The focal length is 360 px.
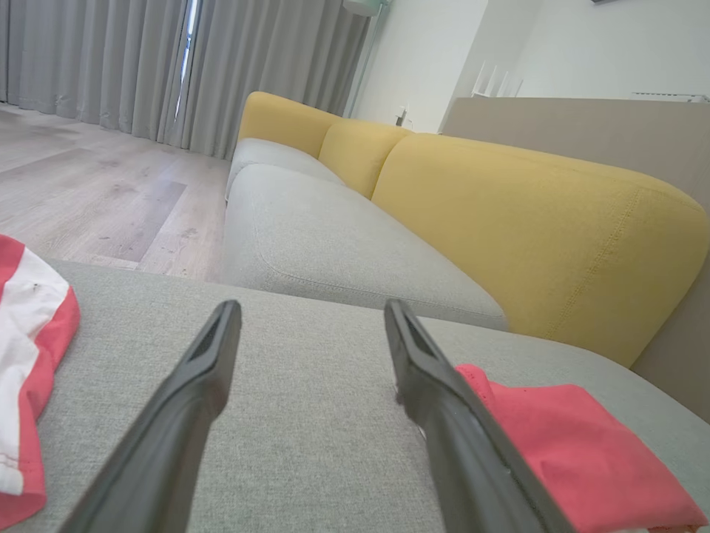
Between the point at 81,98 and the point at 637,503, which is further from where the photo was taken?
the point at 81,98

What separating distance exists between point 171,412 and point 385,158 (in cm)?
174.5

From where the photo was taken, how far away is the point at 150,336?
256mm

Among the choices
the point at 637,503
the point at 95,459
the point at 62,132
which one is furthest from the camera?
the point at 62,132

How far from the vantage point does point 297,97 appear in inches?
132.78

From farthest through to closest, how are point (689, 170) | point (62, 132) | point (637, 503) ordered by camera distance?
point (62, 132), point (689, 170), point (637, 503)

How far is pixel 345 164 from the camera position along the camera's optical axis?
209.4 centimetres

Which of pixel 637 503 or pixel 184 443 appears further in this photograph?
pixel 637 503

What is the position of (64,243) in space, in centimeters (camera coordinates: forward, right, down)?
(102.5, -91.0, -7.7)

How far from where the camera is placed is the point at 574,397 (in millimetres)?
320

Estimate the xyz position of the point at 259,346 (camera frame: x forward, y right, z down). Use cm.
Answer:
(29.3, -8.0, 6.7)

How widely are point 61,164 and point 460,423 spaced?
232.6 centimetres

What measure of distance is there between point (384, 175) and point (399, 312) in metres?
1.603

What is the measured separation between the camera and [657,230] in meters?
0.714

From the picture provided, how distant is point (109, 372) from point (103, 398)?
23 millimetres

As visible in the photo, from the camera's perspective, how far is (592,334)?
2.556 feet

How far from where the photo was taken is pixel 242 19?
3.015 meters

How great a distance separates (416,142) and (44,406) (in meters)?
1.499

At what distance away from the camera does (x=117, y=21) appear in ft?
8.995

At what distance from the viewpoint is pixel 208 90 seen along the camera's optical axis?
123.51 inches

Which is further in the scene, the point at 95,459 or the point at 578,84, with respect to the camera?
the point at 578,84

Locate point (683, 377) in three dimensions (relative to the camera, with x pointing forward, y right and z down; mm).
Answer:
(785, 672, 228)

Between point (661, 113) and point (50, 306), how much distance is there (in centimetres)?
128.9
